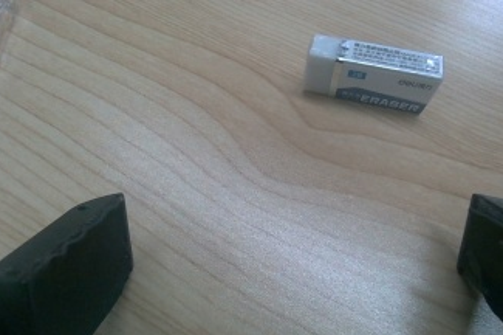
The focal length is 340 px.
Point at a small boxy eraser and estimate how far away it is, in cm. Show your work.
Position in the image: (359, 72)
Edges: (306, 62), (439, 86)
Size in the image = √((439 - 306)² + (86 - 62)²) = 135 px
True size ≈ 4.3 cm
Depth = focal length · true size / size in the image = 340 · 4.3 / 135 = 10.8 cm
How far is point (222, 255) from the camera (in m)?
0.098
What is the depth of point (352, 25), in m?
0.141
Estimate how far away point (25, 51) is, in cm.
13.5
